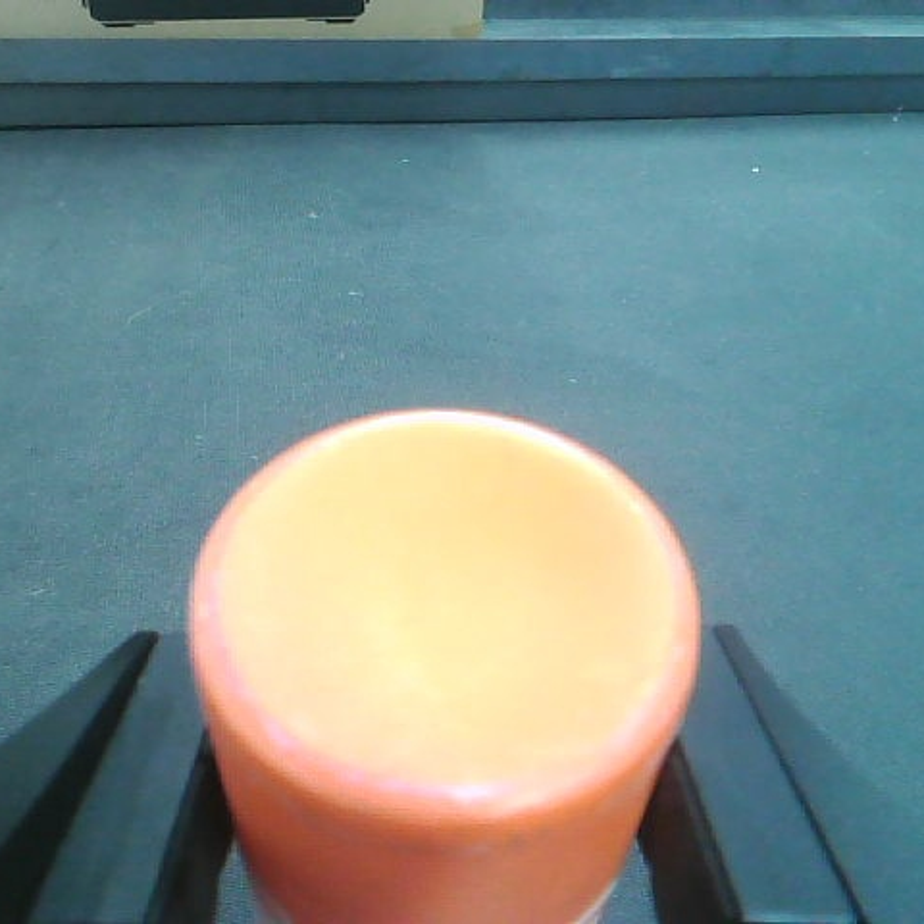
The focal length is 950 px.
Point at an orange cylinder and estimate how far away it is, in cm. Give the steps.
Position in the image: (443, 630)
Edges: (195, 667), (695, 667)
Span in pixels = 695 - 195 = 500 px
Real span ≈ 4.4 cm
Distance from the camera = focal length · real span / span in pixels = 950 · 4.4 / 500 = 8.4 cm
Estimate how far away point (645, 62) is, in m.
0.881
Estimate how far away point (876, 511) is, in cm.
53.4
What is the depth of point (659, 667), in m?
0.085
